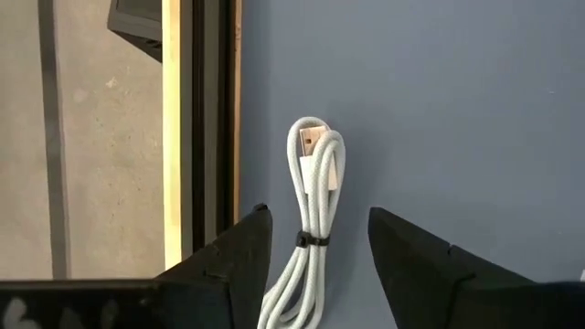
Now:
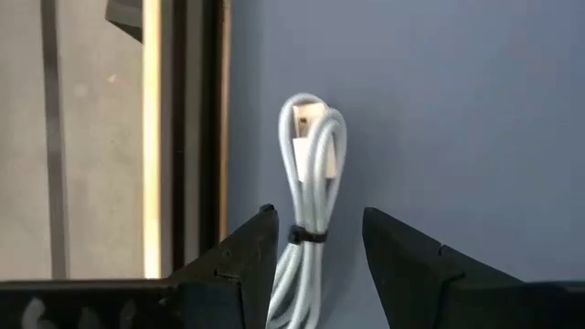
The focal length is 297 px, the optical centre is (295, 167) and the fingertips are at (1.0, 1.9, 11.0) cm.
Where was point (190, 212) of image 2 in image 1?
[209, 216]
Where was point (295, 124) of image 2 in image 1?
[301, 145]
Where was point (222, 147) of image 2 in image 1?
[236, 155]
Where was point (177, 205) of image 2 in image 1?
[198, 211]
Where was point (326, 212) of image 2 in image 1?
[328, 219]
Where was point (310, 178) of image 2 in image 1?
[314, 191]
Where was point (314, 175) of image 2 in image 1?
[318, 188]
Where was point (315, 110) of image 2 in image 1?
[319, 131]
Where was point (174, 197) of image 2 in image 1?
[195, 205]
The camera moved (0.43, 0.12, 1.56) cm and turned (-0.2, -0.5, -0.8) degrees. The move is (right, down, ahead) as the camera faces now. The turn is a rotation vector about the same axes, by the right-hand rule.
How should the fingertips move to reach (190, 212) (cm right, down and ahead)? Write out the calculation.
Same point in image 1: (209, 216)
Lens distortion: small
Without the rotation = (209, 216) rotated by (0.2, 0.5, 0.8) degrees = (211, 214)
Parallax in x = 211 - 190 = 21 px
Pixels from centre = 211 - 295 = -84 px
Depth = (focal length · move right - pixels from centre · move ahead) / parallax = (297 · 0.43 - (-84) · 1.56) / 21 = (127.71 - (-131.04)) / 21 = 258.75 / 21 = 12.3 cm
Right of the camera = (x - centre x) · depth / focal length = (190 - 295) · 12.3 / 297 = -4.3 cm
Down from the camera = (y - centre y) · depth / focal length = (212 - 167) · 12.3 / 297 = 1.9 cm
From the fingertips = (right, down, depth) - fingertips = (-4.3, 1.9, 12.3) - (1.0, 1.9, 11.0) = (-5.3, 0.0, 1.3) cm
Would the fingertips close on that exact spot? no
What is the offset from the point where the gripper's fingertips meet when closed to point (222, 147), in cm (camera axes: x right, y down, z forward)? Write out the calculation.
Same point in image 1: (236, 155)
Lens distortion: small
Without the rotation = (236, 155) rotated by (0.2, 0.5, 0.8) degrees = (239, 153)
Parallax in x = 239 - 222 = 17 px
Pixels from centre = 239 - 295 = -56 px
Depth = (focal length · move right - pixels from centre · move ahead) / parallax = (297 · 0.43 - (-56) · 1.56) / 17 = (127.71 - (-87.36)) / 17 = 215.07 / 17 = 12.7 cm
Right of the camera = (x - centre x) · depth / focal length = (222 - 295) · 12.7 / 297 = -3.1 cm
Down from the camera = (y - centre y) · depth / focal length = (147 - 167) · 12.7 / 297 = -0.9 cm
From the fingertips = (right, down, depth) - fingertips = (-3.1, -0.9, 12.7) - (1.0, 1.9, 11.0) = (-4.1, -2.8, 1.7) cm
Would the fingertips close on that exact spot? no
